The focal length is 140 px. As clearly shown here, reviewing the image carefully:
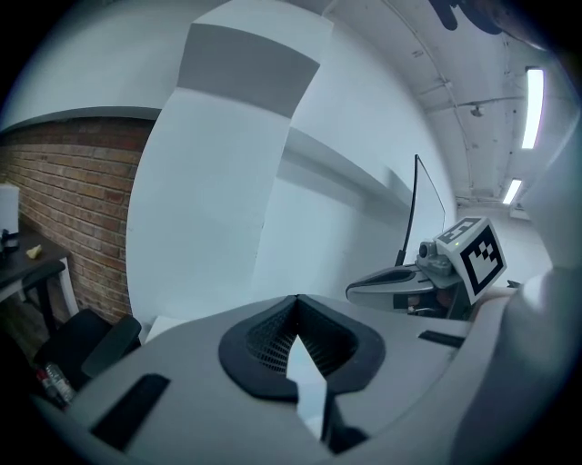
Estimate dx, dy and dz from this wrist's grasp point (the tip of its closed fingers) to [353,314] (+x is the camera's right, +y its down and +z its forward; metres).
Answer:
(0.027, -0.004, -0.041)

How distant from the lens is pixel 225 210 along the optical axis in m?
0.355

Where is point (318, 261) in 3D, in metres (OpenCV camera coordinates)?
(0.140, 0.173, 0.753)

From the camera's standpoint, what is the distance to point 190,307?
13.25 inches

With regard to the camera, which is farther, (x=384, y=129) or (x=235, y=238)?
(x=384, y=129)

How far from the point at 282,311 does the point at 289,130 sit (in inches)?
21.86

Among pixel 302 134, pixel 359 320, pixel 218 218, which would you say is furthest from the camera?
pixel 302 134

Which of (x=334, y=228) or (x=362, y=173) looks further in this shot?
(x=334, y=228)

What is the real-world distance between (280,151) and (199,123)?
258mm

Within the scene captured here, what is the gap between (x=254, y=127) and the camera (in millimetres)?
348

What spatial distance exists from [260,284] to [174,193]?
0.522 m

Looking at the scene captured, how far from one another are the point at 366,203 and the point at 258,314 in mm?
965

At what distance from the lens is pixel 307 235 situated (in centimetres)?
69.9

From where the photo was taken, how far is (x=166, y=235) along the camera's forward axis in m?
0.296

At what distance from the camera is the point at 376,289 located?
0.137 m

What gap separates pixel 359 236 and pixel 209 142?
3.036 ft

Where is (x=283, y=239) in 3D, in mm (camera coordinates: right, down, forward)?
(-50, 42, 646)

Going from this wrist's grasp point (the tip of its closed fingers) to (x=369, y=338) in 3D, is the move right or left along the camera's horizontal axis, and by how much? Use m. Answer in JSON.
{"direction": "right", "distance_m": 0.026}

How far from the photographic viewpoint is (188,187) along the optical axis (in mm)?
306

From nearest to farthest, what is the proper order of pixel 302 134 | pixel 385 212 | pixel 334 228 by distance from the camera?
1. pixel 302 134
2. pixel 334 228
3. pixel 385 212

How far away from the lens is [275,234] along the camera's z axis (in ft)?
2.053

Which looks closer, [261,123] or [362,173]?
[261,123]

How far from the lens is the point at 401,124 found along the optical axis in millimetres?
743

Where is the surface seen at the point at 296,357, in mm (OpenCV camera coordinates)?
(13, 805, 682)

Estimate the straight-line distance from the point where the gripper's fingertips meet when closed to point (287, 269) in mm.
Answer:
590

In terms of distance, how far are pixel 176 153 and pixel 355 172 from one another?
0.732 meters

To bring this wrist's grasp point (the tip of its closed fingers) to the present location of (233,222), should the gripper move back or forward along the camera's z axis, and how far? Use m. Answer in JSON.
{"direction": "forward", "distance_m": 0.258}
